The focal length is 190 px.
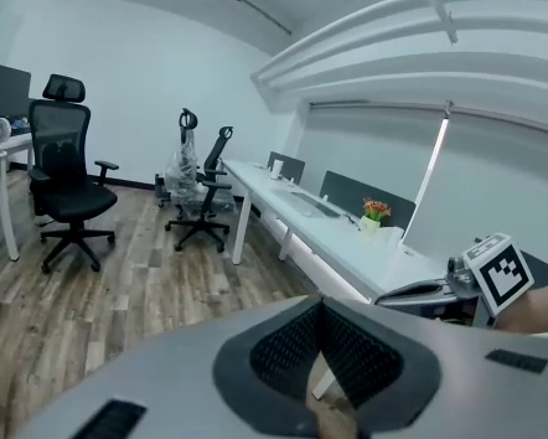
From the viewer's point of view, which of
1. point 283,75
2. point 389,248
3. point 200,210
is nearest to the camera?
point 389,248

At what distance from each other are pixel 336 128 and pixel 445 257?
165.1 centimetres

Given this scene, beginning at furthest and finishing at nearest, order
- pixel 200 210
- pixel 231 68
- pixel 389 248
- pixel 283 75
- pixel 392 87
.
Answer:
pixel 231 68
pixel 283 75
pixel 200 210
pixel 392 87
pixel 389 248

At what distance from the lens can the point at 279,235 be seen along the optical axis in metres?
2.375

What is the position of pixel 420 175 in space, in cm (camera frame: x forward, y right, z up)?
(104.4, 103.0, 31.0)

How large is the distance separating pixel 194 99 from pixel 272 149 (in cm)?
133.6

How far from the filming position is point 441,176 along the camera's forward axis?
0.906 metres

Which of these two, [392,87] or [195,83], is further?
[195,83]

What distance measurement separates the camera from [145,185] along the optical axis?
102.10 inches

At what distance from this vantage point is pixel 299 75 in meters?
1.985

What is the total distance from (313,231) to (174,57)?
2.973 m

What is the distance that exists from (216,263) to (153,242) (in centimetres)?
62.1

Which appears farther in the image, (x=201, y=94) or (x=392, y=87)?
(x=201, y=94)

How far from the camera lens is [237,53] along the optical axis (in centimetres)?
225.9

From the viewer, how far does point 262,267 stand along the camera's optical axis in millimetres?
1762

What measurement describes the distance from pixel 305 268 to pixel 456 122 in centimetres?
183.3

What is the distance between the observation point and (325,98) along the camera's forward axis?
6.064ft

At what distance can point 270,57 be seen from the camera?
2.434 m

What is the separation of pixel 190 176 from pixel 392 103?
1.822m

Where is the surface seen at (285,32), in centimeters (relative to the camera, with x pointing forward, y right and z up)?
(232.4, 1.0, 310.1)

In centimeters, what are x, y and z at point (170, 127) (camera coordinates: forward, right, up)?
(240.1, -149.6, 124.1)

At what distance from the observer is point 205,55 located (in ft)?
6.949

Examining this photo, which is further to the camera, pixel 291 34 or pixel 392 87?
pixel 291 34
